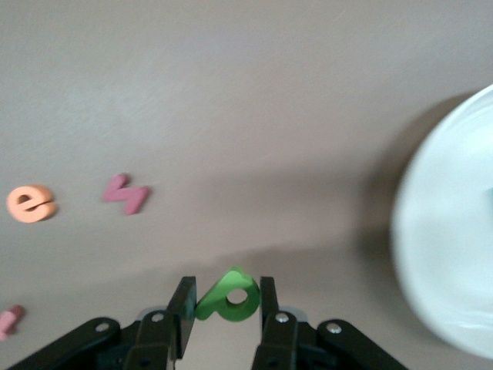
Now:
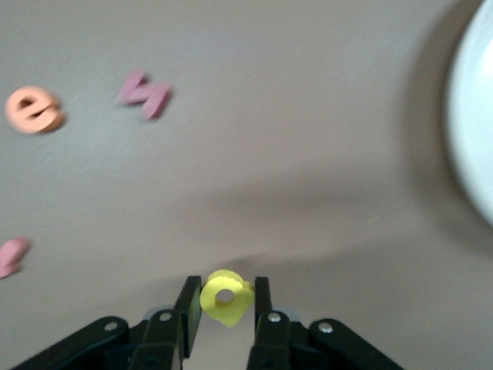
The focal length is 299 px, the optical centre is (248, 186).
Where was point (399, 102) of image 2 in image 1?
[356, 206]
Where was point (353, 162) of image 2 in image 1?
[311, 256]
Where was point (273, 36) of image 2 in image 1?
[243, 144]
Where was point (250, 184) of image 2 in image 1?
[218, 271]
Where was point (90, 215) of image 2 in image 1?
[77, 291]
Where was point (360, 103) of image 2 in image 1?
[320, 206]
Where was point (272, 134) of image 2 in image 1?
[239, 230]
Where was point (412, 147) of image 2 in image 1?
[366, 246]
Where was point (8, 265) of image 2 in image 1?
[5, 332]
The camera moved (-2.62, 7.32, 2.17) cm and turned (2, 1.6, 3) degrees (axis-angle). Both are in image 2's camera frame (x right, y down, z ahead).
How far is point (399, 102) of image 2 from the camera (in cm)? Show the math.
In image 1: (356, 206)
Lens distortion: small
Corrected for the turn = (356, 206) rotated by (-2, -1.6, -3) degrees = (348, 211)
Parallax in y = 211 - 102 = 109 px
Pixels from centre = 211 - 186 = 25 px
Depth = (focal length · move down - pixels from centre · move ahead) / parallax = (299 · 7.32 - 25 · 2.17) / 109 = (2188.68 - 54.25) / 109 = 2134.43 / 109 = 19.6 cm
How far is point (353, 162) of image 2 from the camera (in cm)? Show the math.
In image 1: (311, 256)
Lens distortion: small
Corrected for the turn = (311, 256) rotated by (-2, -1.6, -3) degrees = (307, 263)
Parallax in y = 263 - 162 = 101 px
Pixels from centre = 263 - 186 = 77 px
Depth = (focal length · move down - pixels from centre · move ahead) / parallax = (299 · 7.32 - 77 · 2.17) / 101 = (2188.68 - 167.09) / 101 = 2021.59 / 101 = 20.0 cm
